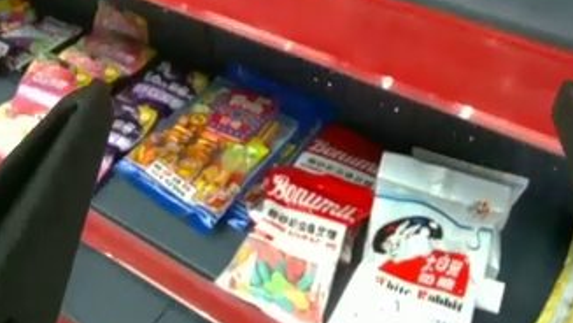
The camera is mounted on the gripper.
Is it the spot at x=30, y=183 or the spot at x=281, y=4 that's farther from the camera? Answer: The spot at x=281, y=4
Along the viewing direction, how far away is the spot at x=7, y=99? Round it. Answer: 34 inches
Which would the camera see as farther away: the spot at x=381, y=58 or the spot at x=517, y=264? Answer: The spot at x=517, y=264
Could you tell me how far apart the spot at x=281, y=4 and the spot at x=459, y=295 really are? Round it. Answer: 16 inches
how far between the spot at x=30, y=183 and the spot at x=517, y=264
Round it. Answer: 25 inches
